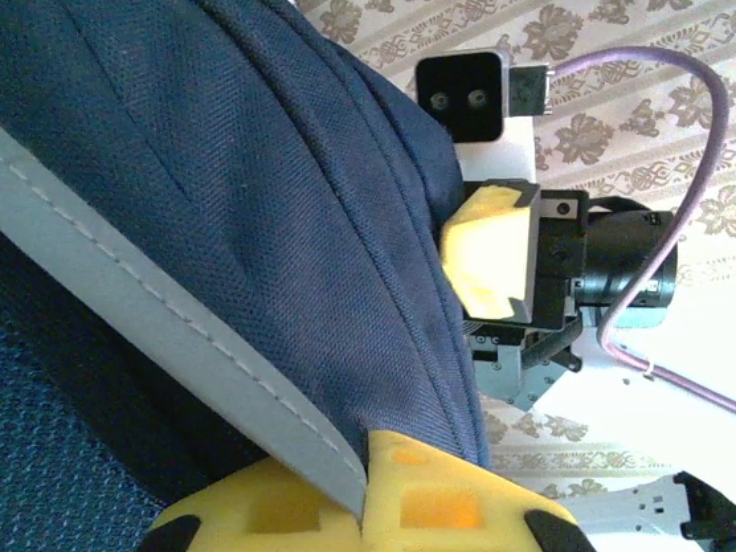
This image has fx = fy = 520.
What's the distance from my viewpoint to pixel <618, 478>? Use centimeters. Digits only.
81.1
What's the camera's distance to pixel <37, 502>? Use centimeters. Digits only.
7.6
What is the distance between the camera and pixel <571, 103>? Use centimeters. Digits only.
67.2
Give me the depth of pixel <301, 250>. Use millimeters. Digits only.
94
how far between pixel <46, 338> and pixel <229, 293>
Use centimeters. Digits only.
3.0
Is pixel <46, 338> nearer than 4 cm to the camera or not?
no
